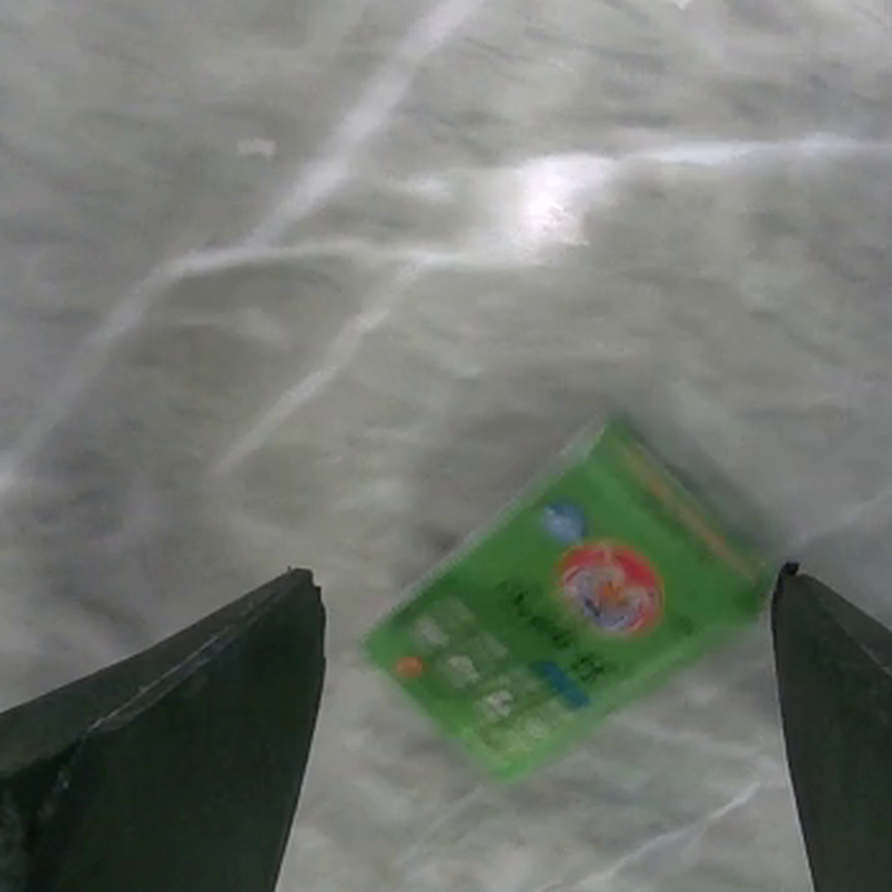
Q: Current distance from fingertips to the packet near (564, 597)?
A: 0.4 cm
